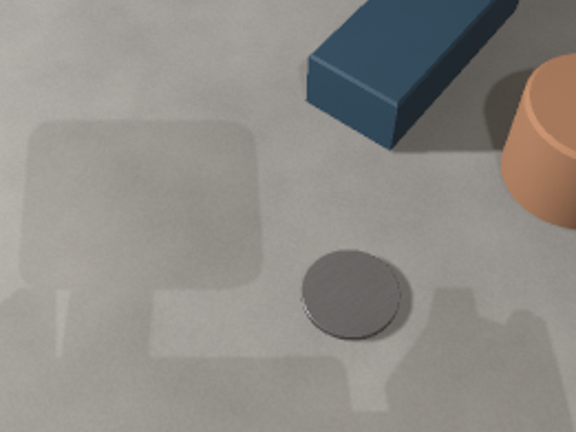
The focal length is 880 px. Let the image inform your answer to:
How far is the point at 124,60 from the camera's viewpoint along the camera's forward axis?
0.780ft

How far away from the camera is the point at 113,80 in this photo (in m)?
0.234

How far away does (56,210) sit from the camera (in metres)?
0.211

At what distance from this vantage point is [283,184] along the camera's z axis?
216 mm

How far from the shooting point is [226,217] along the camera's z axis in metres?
0.210

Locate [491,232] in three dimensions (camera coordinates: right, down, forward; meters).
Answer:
(0.048, 0.004, 0.209)

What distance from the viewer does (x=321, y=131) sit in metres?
0.225

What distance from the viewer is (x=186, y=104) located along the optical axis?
0.230 metres

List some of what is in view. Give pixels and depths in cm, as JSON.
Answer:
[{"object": "block", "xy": [416, 36], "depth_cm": 21.9}, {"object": "coin", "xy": [349, 294], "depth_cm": 19.7}]

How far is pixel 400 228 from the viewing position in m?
0.209
